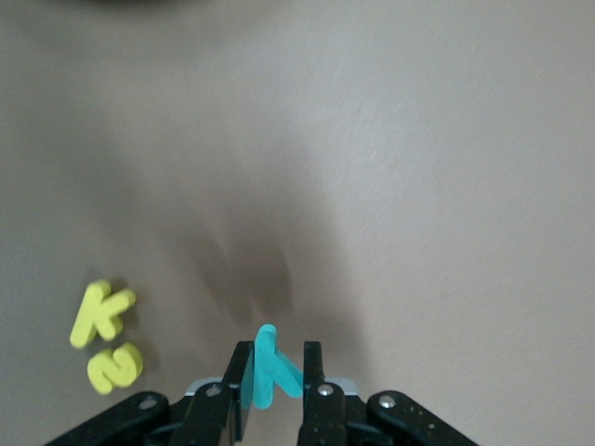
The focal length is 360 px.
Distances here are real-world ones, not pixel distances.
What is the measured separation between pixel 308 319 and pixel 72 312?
0.399 ft

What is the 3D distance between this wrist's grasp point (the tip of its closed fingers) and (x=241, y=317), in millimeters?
33

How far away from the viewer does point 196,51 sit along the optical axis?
171 millimetres

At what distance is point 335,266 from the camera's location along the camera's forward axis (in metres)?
0.18

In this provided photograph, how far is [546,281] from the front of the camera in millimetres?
182

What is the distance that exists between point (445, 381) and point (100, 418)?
0.16m

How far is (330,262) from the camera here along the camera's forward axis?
0.18 m

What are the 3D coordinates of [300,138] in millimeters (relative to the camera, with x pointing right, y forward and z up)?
(0, 175, 43)

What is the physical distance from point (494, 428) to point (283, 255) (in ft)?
0.48

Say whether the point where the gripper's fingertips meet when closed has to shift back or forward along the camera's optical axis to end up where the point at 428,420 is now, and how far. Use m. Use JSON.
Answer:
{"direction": "back", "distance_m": 0.064}

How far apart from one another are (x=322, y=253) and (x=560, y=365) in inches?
5.46

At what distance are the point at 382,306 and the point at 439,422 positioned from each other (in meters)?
0.09

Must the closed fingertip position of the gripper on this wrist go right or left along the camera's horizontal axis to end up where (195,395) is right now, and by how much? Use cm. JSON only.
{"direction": "left", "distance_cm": 2.4}

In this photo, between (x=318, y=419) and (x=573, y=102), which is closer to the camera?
(x=318, y=419)

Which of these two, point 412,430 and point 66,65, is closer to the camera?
point 412,430

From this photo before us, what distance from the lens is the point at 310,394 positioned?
4.58 inches

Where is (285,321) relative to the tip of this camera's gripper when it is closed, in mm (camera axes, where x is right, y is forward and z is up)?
(3, 20, 14)

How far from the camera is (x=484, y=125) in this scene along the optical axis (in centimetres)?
17.5

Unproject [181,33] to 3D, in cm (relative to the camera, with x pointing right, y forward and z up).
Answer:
(-5.6, 17.0, 9.2)

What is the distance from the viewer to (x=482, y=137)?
17.6cm

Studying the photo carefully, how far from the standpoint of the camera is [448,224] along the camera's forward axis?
180 millimetres

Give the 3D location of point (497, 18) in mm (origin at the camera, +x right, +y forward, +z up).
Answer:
(94, 170, 100)

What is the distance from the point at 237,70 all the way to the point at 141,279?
114 millimetres

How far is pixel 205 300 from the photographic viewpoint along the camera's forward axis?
0.18m
